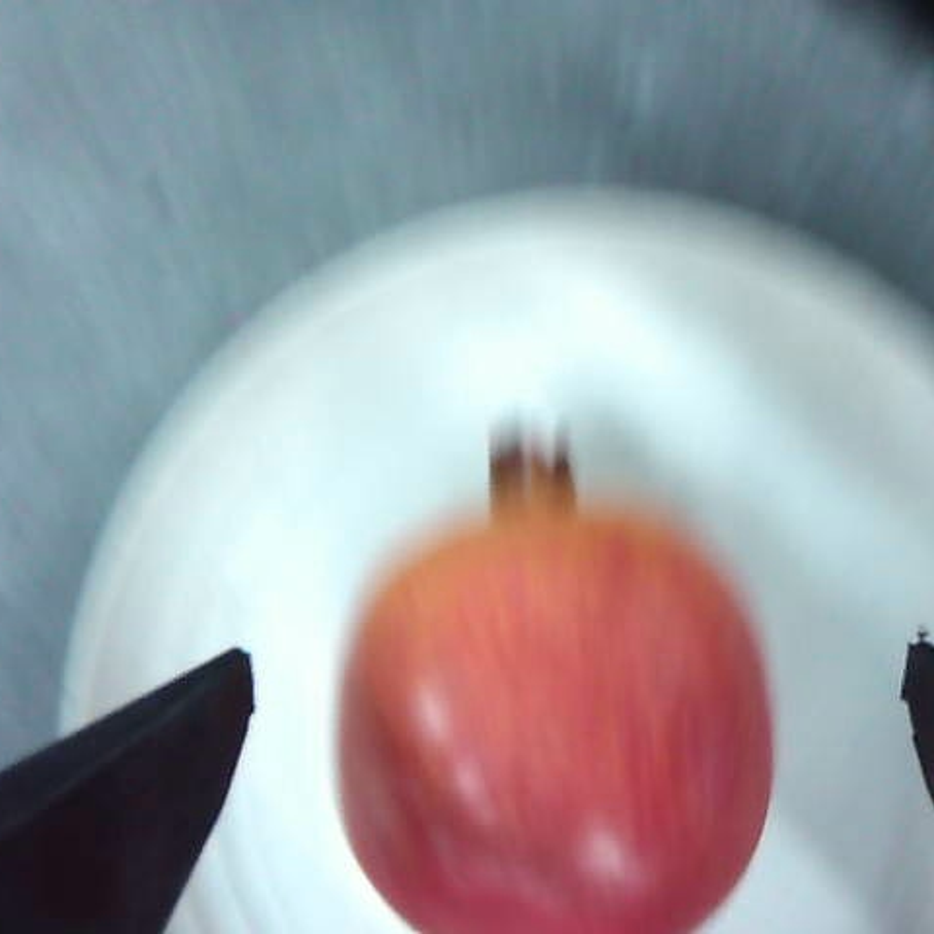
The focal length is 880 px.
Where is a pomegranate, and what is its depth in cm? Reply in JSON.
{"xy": [555, 738], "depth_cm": 13.4}
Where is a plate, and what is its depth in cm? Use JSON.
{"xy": [732, 378], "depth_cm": 20.7}
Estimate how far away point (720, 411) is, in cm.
20.6
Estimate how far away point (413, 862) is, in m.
0.14
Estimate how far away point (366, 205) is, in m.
0.23
